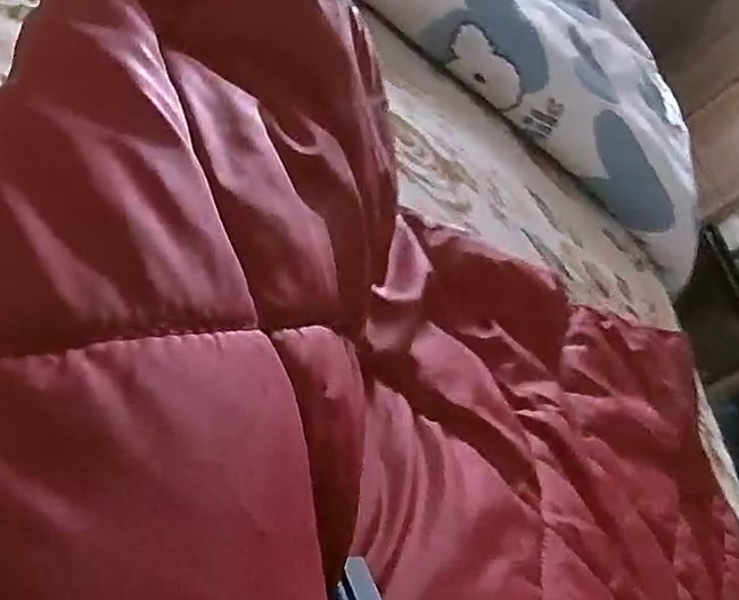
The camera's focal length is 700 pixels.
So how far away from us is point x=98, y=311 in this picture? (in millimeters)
81 mm from the camera.

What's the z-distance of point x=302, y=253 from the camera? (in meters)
Roughly 0.115 m from the viewpoint.

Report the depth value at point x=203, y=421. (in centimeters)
Close to 8.2 cm.

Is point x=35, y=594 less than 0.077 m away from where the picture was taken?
Yes.

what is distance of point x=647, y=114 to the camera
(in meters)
Point x=647, y=114 sits about 1.142 m away.

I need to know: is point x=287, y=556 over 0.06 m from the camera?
Yes.

